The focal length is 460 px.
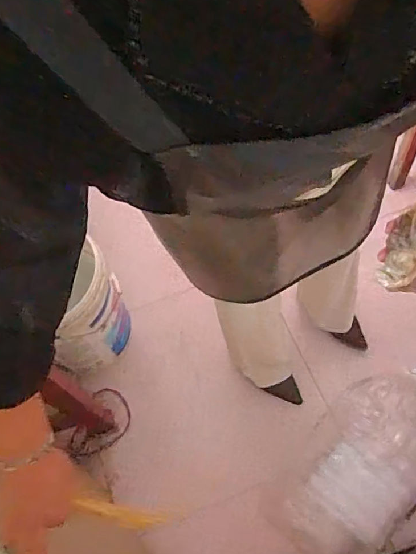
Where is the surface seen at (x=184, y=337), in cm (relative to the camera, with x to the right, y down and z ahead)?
(-5.7, 18.2, 129.5)

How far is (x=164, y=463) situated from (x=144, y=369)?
10.31 inches

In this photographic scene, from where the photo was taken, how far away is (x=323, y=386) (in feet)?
3.84

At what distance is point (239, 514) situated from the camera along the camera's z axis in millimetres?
1021

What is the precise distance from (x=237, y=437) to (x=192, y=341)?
11.69 inches

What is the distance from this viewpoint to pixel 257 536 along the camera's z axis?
38.23 inches

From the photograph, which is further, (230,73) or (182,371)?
(182,371)

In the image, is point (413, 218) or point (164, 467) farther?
point (164, 467)

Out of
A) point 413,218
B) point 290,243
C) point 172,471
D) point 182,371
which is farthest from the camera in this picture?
point 182,371

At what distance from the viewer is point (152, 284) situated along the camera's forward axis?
52.62 inches

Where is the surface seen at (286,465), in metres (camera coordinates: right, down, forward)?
(0.201, 0.476, 1.065)

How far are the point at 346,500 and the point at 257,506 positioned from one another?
0.23 meters

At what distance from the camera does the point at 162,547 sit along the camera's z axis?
1.00m

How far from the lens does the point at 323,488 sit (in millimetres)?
941

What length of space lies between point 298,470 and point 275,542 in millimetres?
175

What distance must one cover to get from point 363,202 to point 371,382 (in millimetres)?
468

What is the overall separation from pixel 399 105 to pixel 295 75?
0.196 feet

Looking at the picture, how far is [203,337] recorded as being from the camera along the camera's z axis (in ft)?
4.25

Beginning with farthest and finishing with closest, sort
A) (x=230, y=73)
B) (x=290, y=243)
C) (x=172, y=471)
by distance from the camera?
(x=172, y=471), (x=290, y=243), (x=230, y=73)

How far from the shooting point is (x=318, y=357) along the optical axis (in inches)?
47.69

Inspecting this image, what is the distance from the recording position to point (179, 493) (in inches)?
42.60

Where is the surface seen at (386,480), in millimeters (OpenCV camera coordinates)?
(382, 434, 875)
